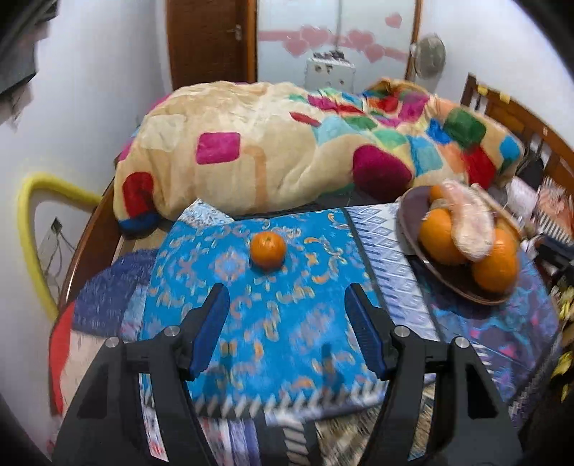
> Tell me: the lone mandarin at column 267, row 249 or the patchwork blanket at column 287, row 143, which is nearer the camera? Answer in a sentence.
Of the patchwork blanket at column 287, row 143 and the lone mandarin at column 267, row 249, the one nearer the lens is the lone mandarin.
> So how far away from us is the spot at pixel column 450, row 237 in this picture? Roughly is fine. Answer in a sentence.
The range from the camera to the spot at pixel column 450, row 237 is 16 cm.
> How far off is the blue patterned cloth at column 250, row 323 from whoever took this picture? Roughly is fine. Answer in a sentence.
The camera is separated from the blue patterned cloth at column 250, row 323 by 16 cm.
